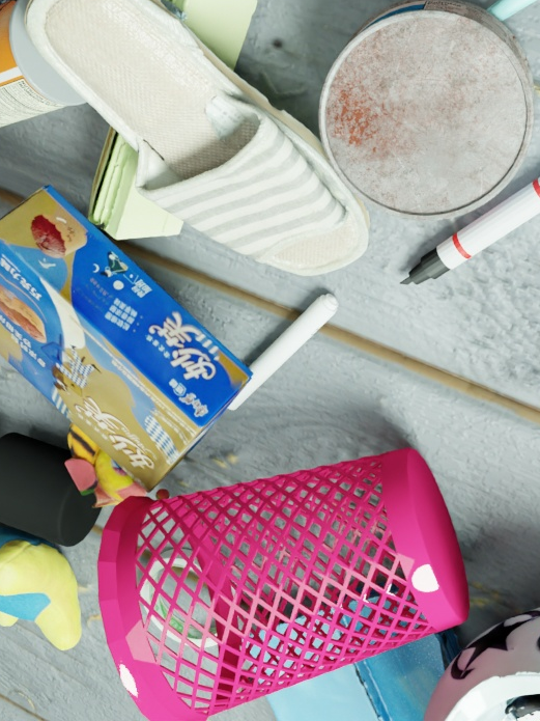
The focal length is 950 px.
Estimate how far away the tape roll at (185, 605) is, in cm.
86.0
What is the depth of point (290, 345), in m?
0.721
